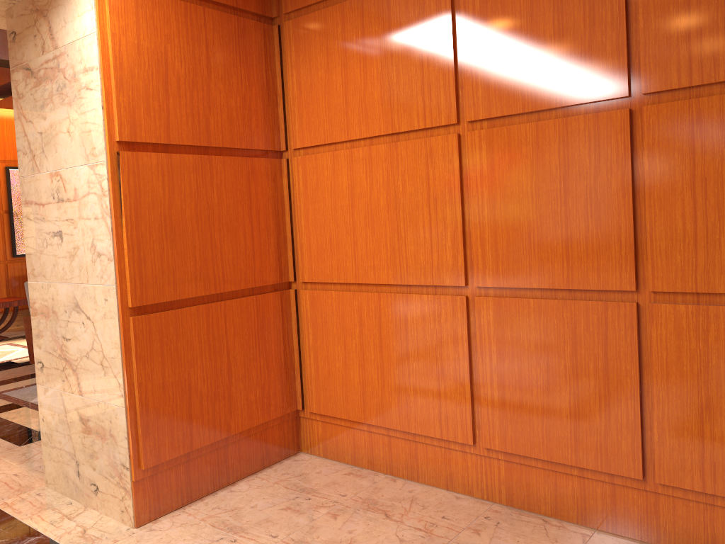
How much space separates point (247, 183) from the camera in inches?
142

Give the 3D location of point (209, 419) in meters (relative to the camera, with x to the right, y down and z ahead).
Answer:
(-0.82, 0.93, 3.38)

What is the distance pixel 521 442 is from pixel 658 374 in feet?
2.40

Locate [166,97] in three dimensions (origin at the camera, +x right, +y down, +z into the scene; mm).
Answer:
(-998, -762, 3198)

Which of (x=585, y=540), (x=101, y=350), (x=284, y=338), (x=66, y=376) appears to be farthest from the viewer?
(x=284, y=338)

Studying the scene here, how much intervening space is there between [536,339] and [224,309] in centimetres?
167

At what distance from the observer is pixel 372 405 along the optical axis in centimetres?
352

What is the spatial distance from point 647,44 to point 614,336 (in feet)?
3.94

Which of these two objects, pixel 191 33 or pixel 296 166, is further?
pixel 296 166

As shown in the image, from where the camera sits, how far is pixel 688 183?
8.03ft

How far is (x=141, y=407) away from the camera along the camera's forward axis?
3.06 m

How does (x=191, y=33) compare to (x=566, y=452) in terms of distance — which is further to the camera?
(x=191, y=33)

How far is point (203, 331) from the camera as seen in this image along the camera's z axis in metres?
3.35

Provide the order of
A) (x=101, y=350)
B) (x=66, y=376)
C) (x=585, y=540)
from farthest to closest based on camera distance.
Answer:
(x=66, y=376), (x=101, y=350), (x=585, y=540)

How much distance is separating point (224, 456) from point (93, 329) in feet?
3.30

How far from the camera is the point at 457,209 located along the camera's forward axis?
3092 millimetres

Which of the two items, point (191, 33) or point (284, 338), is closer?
point (191, 33)

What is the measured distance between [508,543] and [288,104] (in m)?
2.63

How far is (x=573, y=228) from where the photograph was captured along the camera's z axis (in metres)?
2.74

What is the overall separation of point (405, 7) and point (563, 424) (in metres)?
2.17

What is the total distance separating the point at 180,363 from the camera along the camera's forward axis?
10.6 ft

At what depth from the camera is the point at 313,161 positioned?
3666mm

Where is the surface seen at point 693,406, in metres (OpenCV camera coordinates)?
(1.32, 0.63, 2.49)
